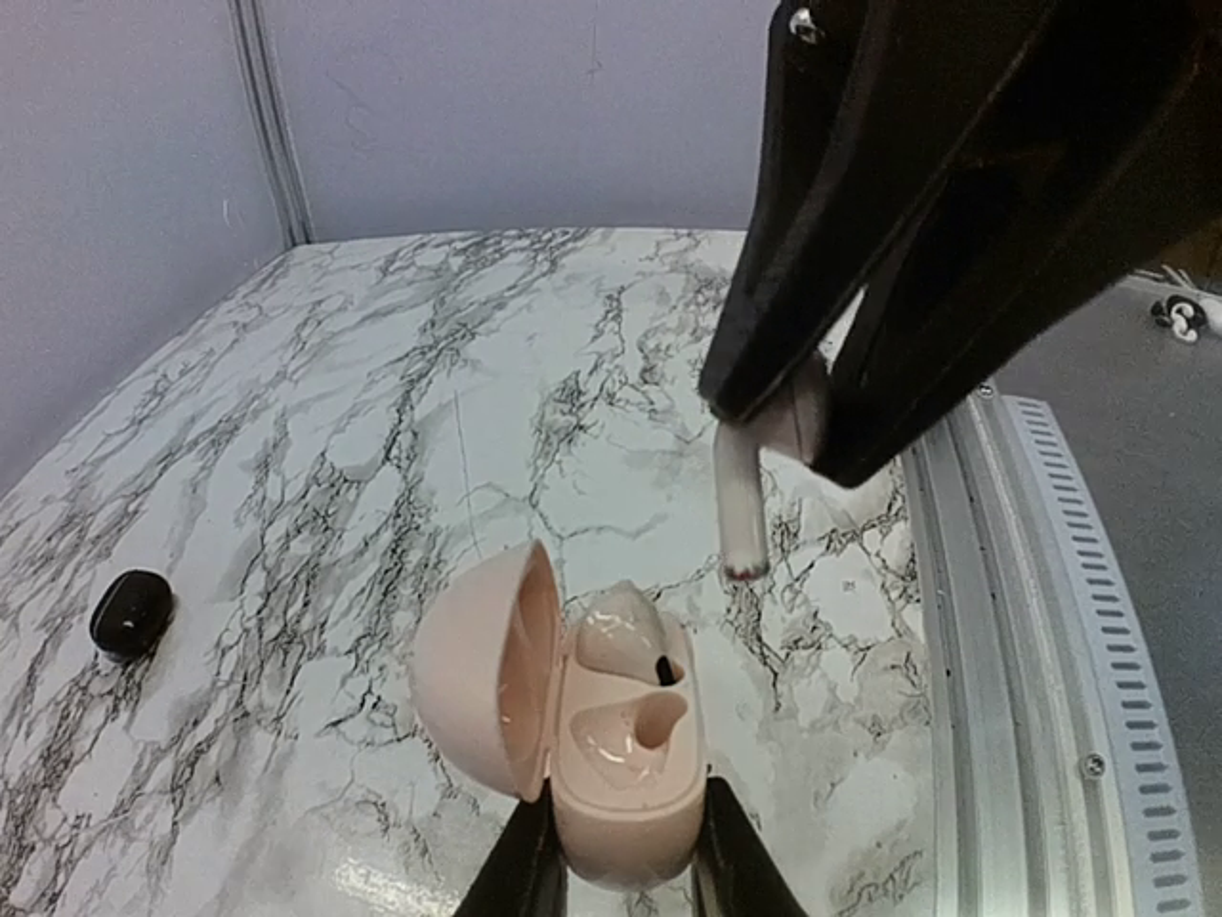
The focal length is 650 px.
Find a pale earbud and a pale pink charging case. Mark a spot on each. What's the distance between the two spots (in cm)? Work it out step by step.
Pale earbud: pixel (621, 635), depth ≈ 9.4 cm
Pale pink charging case: pixel (510, 707), depth ≈ 7.6 cm
Offset across the image ≈ 1.5 cm
Depth offset = 9.4 − 7.6 = 1.8 cm
Straight-line distance = √(offset across the image² + depth offset²) = √(1.5² + 1.8²) = 2.3 cm
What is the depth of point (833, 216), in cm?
6.4
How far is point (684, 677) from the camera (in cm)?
9.2
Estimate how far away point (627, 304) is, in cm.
52.0
